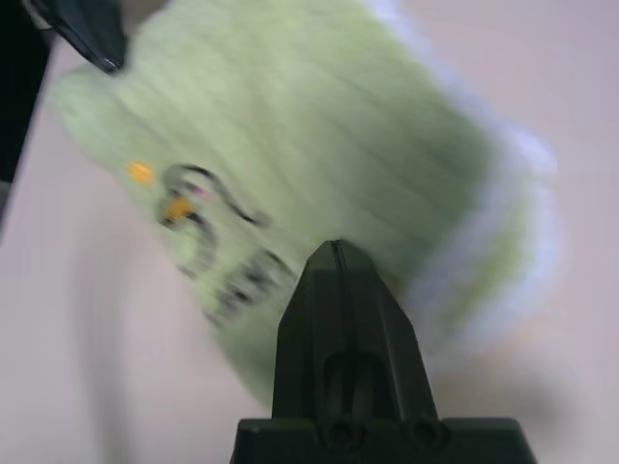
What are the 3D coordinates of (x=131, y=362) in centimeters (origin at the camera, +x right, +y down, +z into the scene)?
(-6.1, 4.7, 13.4)

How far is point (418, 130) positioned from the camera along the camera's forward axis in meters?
0.140

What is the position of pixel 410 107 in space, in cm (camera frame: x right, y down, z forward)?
(4.1, -4.7, 14.4)

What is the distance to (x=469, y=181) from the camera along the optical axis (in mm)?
131

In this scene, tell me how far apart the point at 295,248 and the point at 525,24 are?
0.163 m

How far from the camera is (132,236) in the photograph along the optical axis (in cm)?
15.8

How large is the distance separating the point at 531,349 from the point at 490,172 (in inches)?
2.44

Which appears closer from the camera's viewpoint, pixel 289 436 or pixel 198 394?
pixel 289 436

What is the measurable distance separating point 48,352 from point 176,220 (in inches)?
2.65

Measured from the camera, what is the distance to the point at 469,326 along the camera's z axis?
12.0cm

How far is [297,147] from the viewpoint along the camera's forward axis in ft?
0.487

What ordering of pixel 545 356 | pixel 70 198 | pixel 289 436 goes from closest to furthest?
1. pixel 289 436
2. pixel 545 356
3. pixel 70 198

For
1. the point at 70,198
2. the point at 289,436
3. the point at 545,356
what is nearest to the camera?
the point at 289,436

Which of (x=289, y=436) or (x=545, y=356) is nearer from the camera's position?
(x=289, y=436)

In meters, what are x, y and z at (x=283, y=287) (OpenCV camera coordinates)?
(-0.007, 0.020, 0.133)

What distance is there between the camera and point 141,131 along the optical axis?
16.9 cm

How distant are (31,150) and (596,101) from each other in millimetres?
264

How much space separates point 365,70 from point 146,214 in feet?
0.350

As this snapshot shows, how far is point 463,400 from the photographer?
125mm

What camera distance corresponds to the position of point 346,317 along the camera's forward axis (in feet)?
0.291

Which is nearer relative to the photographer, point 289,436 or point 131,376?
point 289,436

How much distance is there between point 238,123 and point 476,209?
0.099 metres

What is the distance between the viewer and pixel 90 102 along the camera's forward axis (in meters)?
0.188
